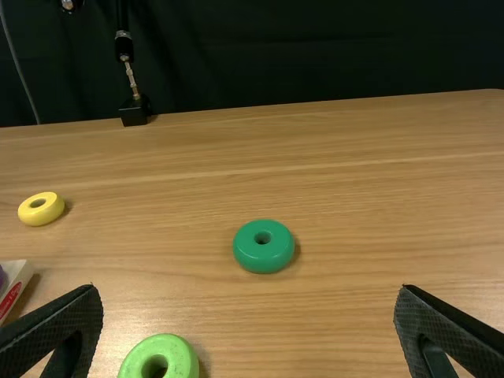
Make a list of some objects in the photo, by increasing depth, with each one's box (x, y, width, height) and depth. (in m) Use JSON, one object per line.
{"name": "light green ring", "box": [118, 334, 81, 44], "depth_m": 0.202}
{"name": "dark green ring", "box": [233, 220, 62, 53], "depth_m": 0.278}
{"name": "yellow ring", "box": [17, 192, 48, 34], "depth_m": 0.357}

